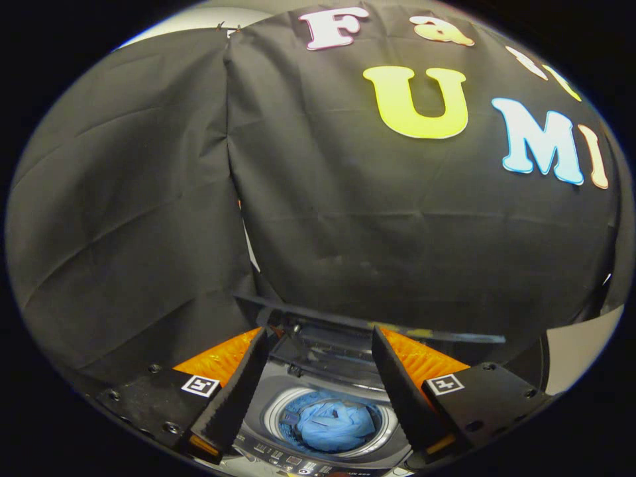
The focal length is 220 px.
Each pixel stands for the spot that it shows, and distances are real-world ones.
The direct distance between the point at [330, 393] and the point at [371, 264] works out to 494 mm.
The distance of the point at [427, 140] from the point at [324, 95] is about 347 mm.
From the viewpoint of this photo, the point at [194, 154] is 538 mm away.
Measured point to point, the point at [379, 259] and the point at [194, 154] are 716 mm apart.
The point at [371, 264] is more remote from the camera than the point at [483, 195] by 210 mm.
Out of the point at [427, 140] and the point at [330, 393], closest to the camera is the point at [330, 393].
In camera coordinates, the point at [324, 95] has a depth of 529 mm.
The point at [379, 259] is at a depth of 710 mm.
